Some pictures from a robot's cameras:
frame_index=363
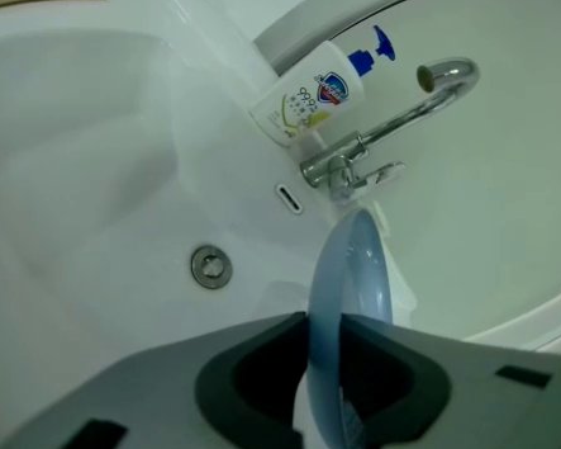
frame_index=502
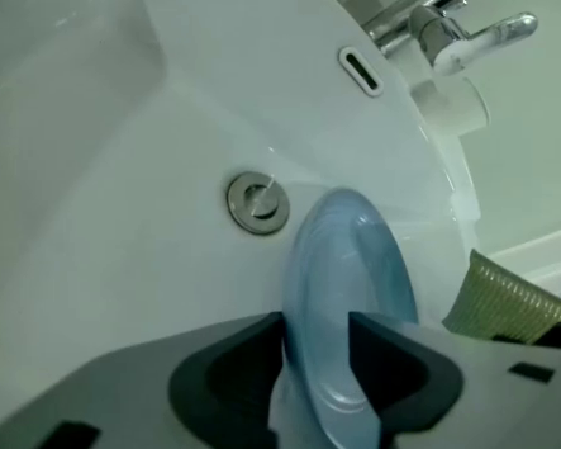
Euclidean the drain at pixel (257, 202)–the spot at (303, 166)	7 cm
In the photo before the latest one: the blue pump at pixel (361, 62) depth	18 cm
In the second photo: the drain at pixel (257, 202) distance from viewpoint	18 cm
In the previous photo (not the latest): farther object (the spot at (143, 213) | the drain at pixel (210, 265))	the drain at pixel (210, 265)
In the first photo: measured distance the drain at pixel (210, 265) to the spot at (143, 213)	12 cm
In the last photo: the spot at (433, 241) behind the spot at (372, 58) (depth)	13 cm
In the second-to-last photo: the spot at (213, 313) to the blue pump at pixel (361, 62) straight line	38 cm
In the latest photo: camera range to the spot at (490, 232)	55 cm
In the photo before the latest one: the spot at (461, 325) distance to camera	65 cm
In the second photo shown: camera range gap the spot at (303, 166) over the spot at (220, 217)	5 cm
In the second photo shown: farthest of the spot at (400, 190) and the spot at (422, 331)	the spot at (400, 190)
